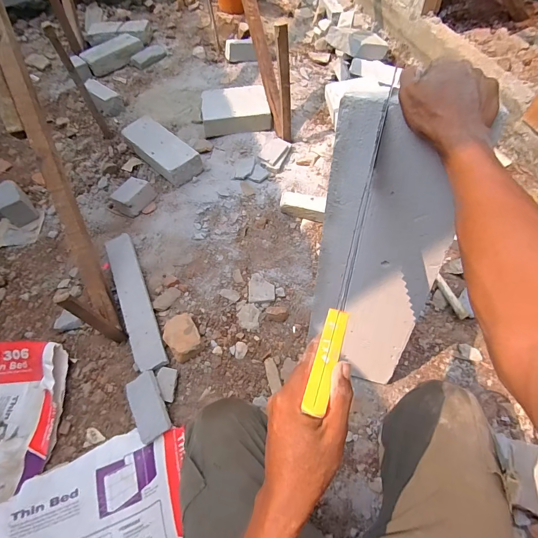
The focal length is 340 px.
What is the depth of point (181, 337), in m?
0.84
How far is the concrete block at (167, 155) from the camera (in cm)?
124.0
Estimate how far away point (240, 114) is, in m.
1.29
